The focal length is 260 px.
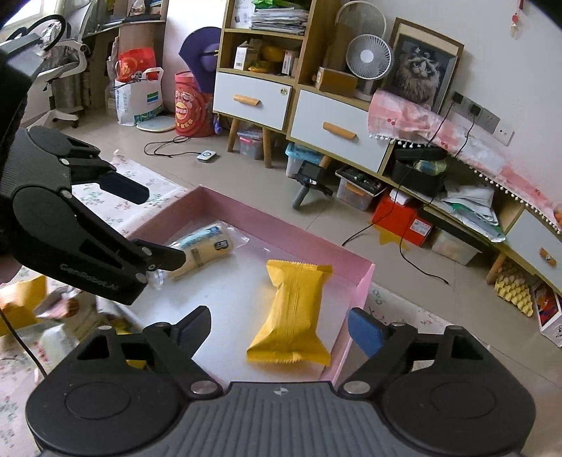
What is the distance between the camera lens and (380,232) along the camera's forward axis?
3.106 feet

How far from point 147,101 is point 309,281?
1.61 metres

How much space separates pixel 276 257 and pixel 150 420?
288mm

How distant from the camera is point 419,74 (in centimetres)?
74.8

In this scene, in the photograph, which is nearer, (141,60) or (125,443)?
(125,443)

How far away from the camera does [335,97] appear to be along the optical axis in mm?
766

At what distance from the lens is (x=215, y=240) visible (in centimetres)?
29.9

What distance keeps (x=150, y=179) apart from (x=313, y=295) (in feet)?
1.14

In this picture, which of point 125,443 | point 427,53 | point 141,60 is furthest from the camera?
point 141,60

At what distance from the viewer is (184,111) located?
1.15m

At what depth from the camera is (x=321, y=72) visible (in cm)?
73.2

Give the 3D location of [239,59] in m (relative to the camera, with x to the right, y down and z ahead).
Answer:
(-0.177, -0.776, 0.853)

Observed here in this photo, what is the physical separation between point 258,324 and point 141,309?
126mm

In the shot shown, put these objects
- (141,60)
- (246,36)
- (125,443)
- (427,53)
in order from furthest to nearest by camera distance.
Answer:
(141,60) > (246,36) > (427,53) > (125,443)

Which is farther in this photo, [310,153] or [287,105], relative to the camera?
[310,153]

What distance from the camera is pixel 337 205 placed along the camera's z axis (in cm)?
102.0

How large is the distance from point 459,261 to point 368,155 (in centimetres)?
57.8

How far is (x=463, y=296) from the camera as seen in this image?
79.6 centimetres

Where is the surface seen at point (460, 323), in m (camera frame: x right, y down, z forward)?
(0.610, 0.256, 0.712)

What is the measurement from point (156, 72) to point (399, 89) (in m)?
1.30

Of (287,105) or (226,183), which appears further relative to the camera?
(226,183)

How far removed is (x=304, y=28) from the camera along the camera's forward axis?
2.135 feet

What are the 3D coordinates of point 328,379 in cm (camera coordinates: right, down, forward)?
(3.9, 10.9, 19.7)
